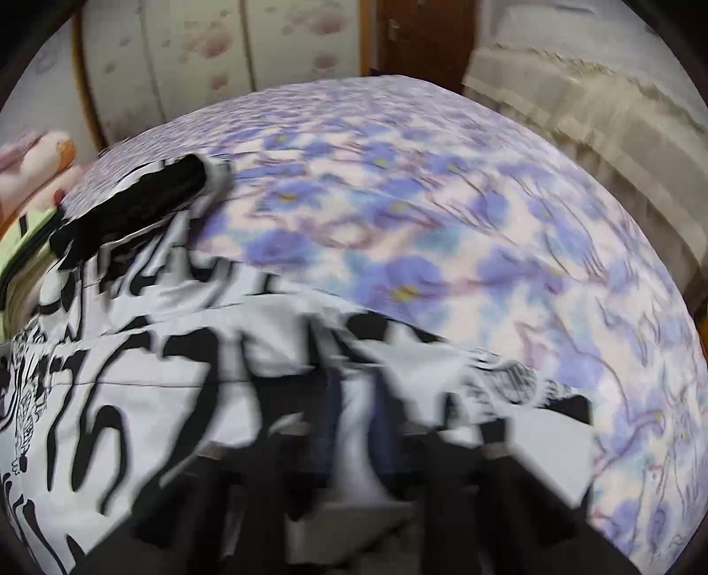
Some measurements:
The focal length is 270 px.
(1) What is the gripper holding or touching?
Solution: It appears to be touching the black and white patterned fabric.
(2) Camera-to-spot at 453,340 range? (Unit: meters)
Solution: The spot at 453,340 sits about 0.132m away.
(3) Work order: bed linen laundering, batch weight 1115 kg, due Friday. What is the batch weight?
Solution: 1115 kg
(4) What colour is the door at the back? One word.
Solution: Brown
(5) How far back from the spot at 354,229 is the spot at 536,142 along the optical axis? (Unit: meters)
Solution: Depth difference is 0.120m.
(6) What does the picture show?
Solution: A blurry gripper is over a black and white patterned garment or cloth spread on a bed with a floral sheet, with a wardrobe and a door in the background.
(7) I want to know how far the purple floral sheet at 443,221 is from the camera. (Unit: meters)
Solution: About 0.190m from the camera.
